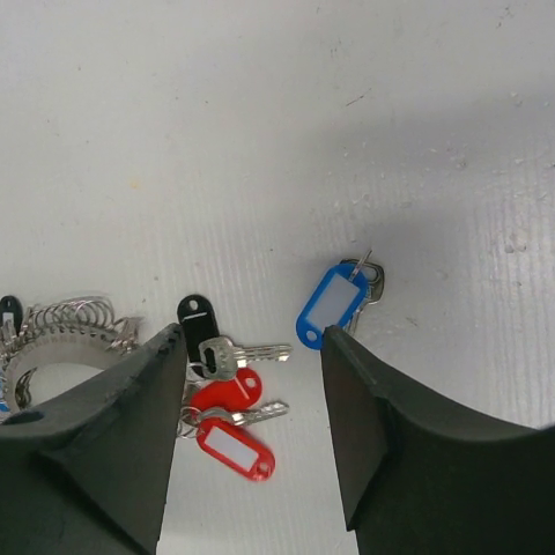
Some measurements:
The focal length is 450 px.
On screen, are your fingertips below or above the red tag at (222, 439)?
above
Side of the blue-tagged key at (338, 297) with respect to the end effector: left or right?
right
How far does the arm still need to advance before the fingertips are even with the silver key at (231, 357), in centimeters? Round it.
4 cm
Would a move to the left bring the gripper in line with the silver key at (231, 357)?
yes
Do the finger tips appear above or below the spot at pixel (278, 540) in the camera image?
above
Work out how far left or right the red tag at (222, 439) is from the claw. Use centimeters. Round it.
left: 2 cm
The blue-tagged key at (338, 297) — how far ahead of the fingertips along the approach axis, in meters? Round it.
0.05 m
